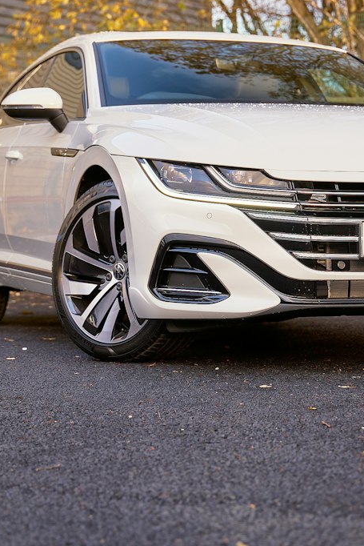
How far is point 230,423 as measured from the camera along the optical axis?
179 inches

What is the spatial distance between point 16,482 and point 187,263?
6.64ft

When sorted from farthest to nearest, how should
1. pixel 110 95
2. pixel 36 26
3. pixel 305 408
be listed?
pixel 36 26, pixel 110 95, pixel 305 408

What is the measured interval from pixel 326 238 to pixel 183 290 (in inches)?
23.8

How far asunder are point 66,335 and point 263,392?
2564 mm

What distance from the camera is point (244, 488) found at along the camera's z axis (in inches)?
141

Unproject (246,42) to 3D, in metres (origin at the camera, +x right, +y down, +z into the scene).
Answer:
(0.34, -1.22, 7.45)

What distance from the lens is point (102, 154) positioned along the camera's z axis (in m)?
6.13

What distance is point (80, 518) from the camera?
329 centimetres

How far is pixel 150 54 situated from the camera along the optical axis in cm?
709

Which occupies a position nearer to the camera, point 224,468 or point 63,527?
point 63,527

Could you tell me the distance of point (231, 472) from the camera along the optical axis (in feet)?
12.4

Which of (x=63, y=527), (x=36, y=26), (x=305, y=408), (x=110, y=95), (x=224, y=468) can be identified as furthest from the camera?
(x=36, y=26)

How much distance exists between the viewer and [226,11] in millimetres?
20584

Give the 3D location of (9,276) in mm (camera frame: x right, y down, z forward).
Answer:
(-917, 17, 7592)

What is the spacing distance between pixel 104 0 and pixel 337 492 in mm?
12397

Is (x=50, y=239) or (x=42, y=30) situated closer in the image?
(x=50, y=239)

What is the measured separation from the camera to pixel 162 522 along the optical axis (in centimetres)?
322

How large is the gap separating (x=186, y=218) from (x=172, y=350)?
2.47 feet

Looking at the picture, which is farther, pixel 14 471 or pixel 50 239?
pixel 50 239

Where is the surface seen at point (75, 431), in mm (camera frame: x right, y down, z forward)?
(-330, 493, 4455)

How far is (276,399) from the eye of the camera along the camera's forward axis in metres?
5.07

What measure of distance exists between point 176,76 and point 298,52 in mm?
930
